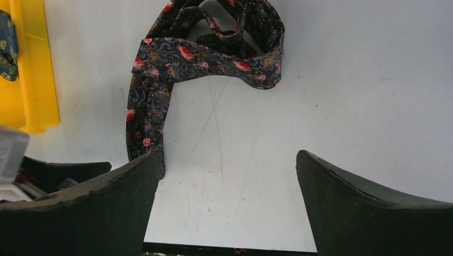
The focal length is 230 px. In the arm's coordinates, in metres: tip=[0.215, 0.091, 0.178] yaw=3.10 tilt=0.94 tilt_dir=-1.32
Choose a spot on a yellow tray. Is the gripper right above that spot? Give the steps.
Yellow tray: at (29, 106)
Going straight down, the gripper lands at: (276, 141)
Offset right in the picture ≈ -0.419 m
Offset up in the picture ≈ 0.060 m
Picture right, in the arm's axes = (cos(yaw), sin(yaw)) = (cos(3.10), sin(3.10)) = (-0.999, 0.042)
Picture up, in the arm's axes = (-sin(yaw), cos(yaw)) = (-0.042, -0.999)
Move = offset right × picture right + offset up × picture up = -0.419 × (-0.999, 0.042) + 0.060 × (-0.042, -0.999) = (0.416, -0.078) m
New position = tip + move = (0.215, 0.091) + (0.416, -0.078) = (0.631, 0.013) m
Length of the move = √(0.416² + (-0.078)²) = 0.423 m
Lined up (within 0.02 m)? 0.423 ≥ 0.02, so no
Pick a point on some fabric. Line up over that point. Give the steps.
Fabric: at (175, 60)
Going straight down, the gripper lands at: (276, 141)
Offset right in the picture ≈ -0.131 m
Offset up in the picture ≈ 0.114 m
Picture right, in the arm's axes = (cos(yaw), sin(yaw)) = (cos(3.10), sin(3.10)) = (-0.999, 0.042)
Picture up, in the arm's axes = (-sin(yaw), cos(yaw)) = (-0.042, -0.999)
Move = offset right × picture right + offset up × picture up = -0.131 × (-0.999, 0.042) + 0.114 × (-0.042, -0.999) = (0.126, -0.119) m
New position = tip + move = (0.215, 0.091) + (0.126, -0.119) = (0.341, -0.028) m
Length of the move = √(0.126² + (-0.119)²) = 0.173 m
Lined up to begin with (within 0.02 m)? 0.173 ≥ 0.02, so no
